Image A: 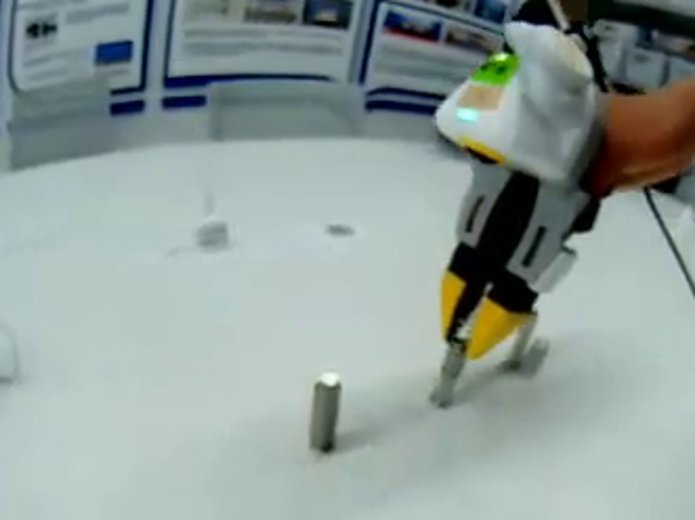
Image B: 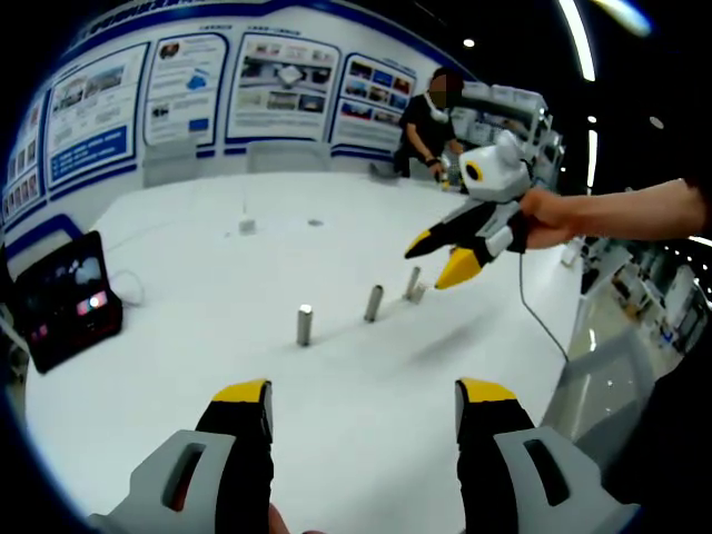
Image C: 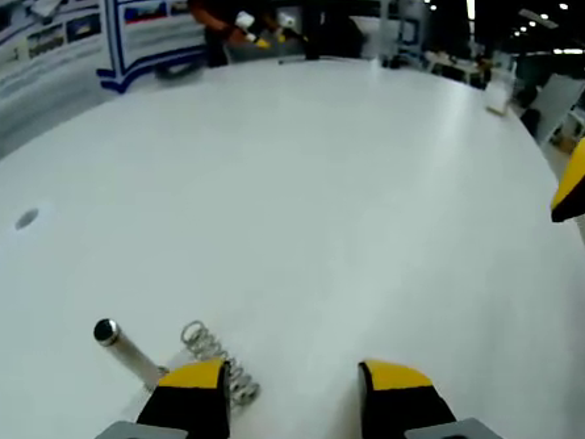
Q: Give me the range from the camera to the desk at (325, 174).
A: 28.6 cm
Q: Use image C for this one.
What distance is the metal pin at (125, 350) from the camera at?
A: 8.6 cm
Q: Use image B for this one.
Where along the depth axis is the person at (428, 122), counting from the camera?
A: 130.7 cm
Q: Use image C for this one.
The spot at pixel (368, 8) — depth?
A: 181.7 cm
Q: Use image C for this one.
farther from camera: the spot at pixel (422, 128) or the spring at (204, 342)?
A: The spot at pixel (422, 128)
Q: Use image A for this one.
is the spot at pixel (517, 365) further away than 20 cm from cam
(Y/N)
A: Y
